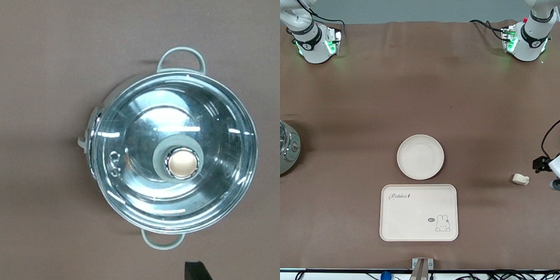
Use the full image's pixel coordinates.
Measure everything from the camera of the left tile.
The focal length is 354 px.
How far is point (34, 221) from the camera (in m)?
0.66
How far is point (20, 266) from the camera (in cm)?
67.7
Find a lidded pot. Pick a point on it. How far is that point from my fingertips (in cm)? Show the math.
Where the fingertips would meet: at (81, 268), depth ≈ 16.4 cm
Lidded pot: at (175, 159), depth ≈ 46.1 cm
Forward = object depth - fingertip depth = 46.1 - 16.4 = 29.7 cm
Right of the fingertips ≈ 10.4 cm
Down from the fingertips ≈ -3.5 cm
Straight-line distance = √(forward² + right² + down²) = √(29.7² + 10.4² + (-3.5)²) = 31.7 cm
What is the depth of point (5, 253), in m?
0.67
